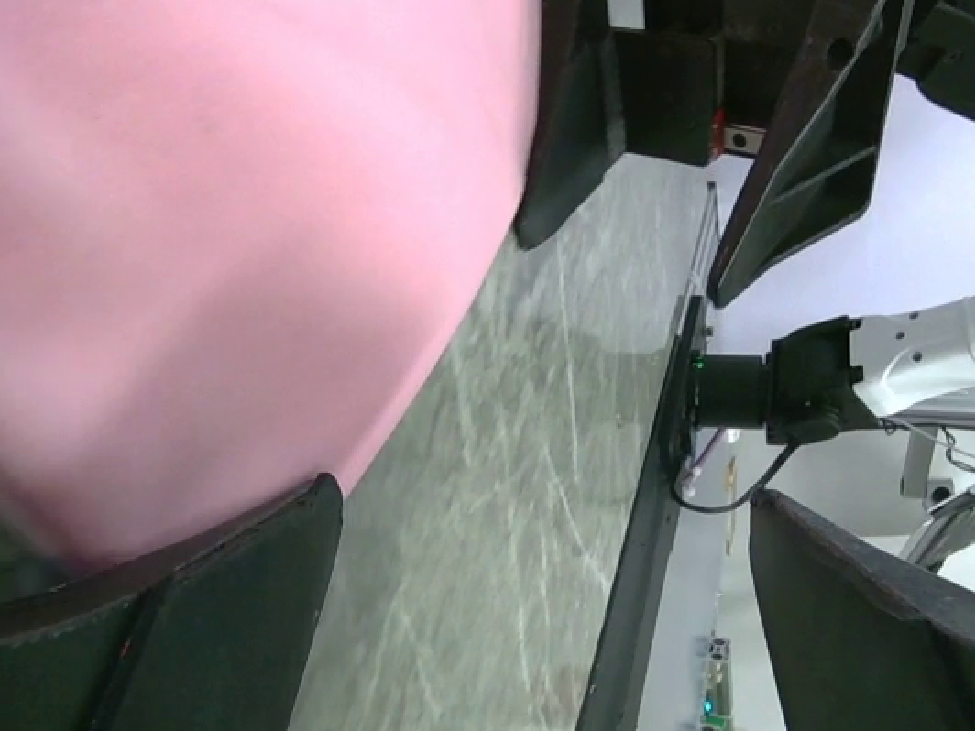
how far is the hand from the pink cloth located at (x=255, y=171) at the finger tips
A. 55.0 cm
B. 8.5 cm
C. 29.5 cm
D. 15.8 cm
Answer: B.
